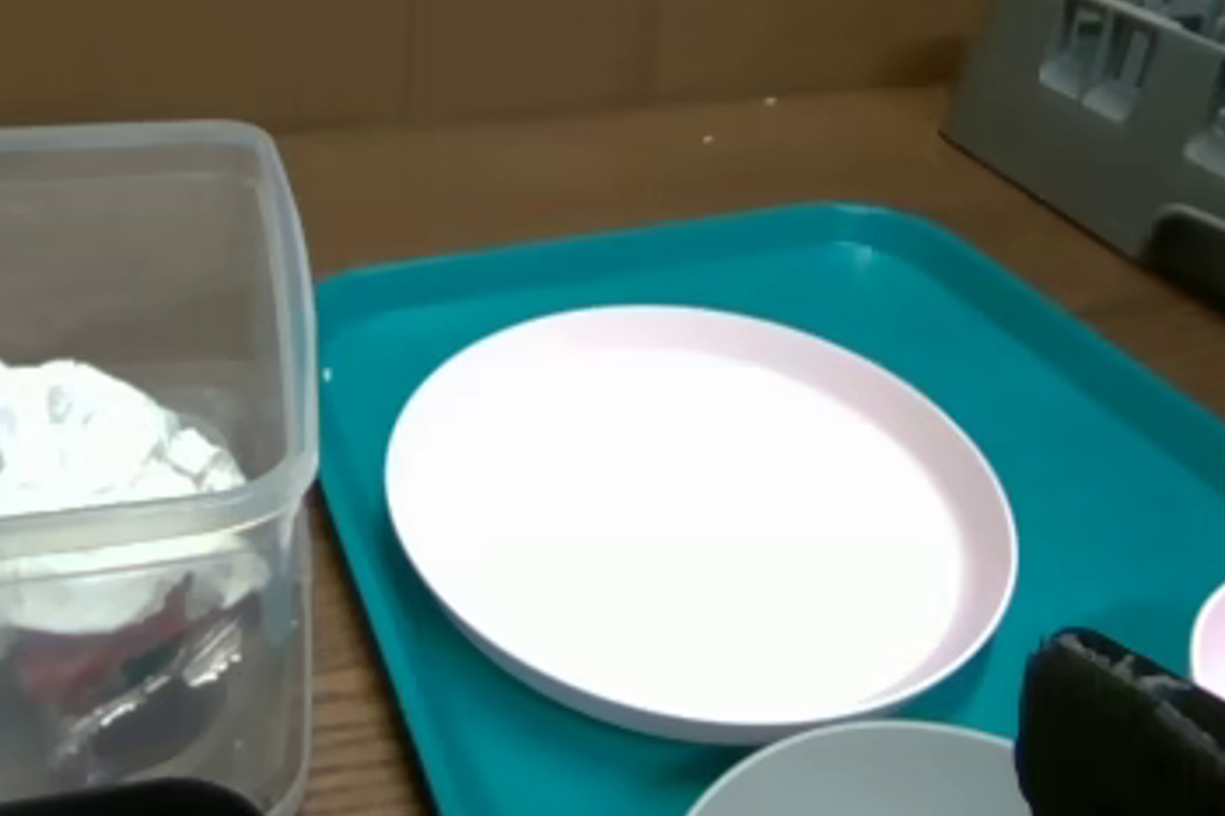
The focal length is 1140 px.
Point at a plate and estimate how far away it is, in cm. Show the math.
Position in the image: (701, 513)
Endpoints: (386, 452), (1007, 596)
Span in pixels = sqrt((1007 - 386)**2 + (596 - 452)**2) = 637 px
Physical span ~ 18.2 cm
Depth = focal length * physical span / span in pixels = 1140 * 18.2 / 637 = 32.6 cm
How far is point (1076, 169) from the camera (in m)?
0.56
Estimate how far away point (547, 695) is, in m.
0.30
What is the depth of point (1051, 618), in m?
0.33
